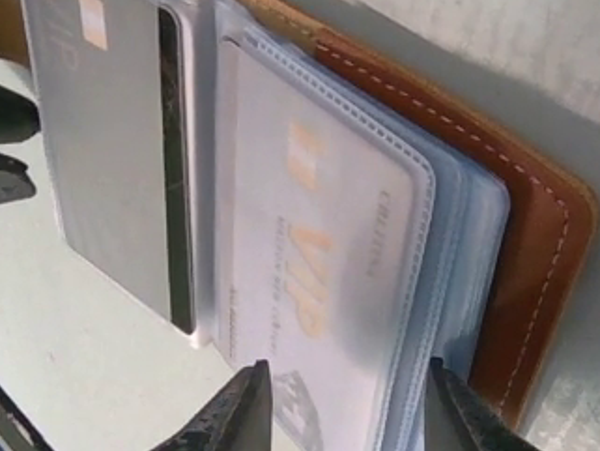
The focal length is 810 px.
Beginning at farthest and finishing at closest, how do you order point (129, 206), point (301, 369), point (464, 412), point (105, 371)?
point (105, 371) > point (129, 206) > point (301, 369) > point (464, 412)

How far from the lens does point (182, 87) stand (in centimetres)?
16.4

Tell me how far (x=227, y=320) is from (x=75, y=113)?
62 millimetres

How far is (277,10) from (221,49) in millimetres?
14

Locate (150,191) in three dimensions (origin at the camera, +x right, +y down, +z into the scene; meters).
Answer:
(-0.034, -0.007, 0.189)

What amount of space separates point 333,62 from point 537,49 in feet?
0.125

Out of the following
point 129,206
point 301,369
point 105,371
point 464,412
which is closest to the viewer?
point 464,412

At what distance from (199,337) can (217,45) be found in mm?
80

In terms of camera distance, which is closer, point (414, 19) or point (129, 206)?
point (414, 19)

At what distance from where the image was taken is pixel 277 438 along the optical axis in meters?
0.222

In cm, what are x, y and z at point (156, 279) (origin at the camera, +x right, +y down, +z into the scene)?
(-3.6, 1.4, 20.6)

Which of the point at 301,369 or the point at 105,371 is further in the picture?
the point at 105,371

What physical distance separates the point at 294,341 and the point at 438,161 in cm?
6.0

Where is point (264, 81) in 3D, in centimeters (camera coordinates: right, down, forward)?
(-0.6, -2.5, 14.6)

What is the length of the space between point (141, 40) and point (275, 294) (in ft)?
0.190

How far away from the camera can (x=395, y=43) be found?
13.4cm

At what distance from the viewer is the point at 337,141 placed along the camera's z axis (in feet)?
0.445

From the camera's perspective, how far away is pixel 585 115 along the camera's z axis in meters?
0.113

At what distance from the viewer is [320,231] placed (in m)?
0.148

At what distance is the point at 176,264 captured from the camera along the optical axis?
0.642 feet

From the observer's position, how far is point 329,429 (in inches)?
6.67

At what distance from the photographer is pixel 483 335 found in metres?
0.138

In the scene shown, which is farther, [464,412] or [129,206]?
[129,206]
